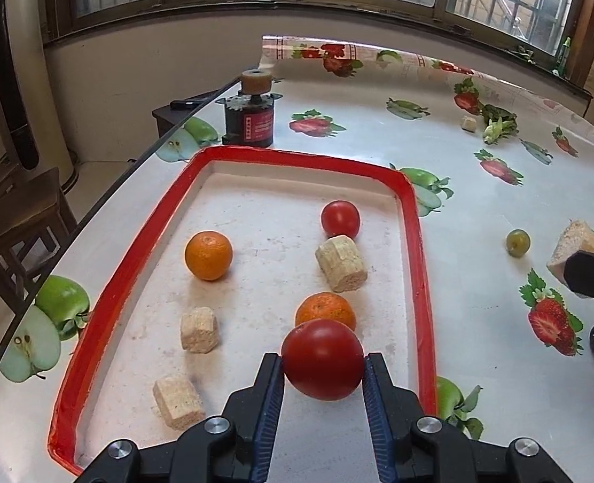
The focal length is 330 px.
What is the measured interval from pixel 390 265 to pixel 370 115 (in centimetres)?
31.0

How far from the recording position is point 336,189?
32.0 centimetres

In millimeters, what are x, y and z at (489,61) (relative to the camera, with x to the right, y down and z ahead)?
(765, -773, 1042)

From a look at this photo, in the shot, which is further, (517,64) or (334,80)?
(517,64)

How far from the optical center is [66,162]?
1577mm

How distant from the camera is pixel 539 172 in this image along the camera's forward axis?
42.0cm

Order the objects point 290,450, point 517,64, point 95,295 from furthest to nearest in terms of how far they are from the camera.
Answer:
point 517,64, point 95,295, point 290,450

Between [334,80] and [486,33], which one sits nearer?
[334,80]

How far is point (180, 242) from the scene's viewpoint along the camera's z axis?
261mm

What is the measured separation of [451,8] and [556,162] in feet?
3.37

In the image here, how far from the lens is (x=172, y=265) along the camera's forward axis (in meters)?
0.24

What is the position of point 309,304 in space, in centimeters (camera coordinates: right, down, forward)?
(0.7, 3.7, 19.1)

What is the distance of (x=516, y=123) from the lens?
50.6 centimetres

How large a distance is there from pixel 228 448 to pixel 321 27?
141.2cm

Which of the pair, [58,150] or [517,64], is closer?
[517,64]

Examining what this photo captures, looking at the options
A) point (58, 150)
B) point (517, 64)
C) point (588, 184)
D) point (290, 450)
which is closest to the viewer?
point (290, 450)

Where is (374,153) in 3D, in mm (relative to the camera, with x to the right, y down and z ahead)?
(93, -110, 386)

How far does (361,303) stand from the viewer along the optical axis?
0.23m

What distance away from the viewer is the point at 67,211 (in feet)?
3.09

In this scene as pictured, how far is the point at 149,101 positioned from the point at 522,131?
1.61 metres

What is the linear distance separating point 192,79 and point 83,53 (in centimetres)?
71.5

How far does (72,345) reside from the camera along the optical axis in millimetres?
183

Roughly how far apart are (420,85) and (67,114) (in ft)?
6.45
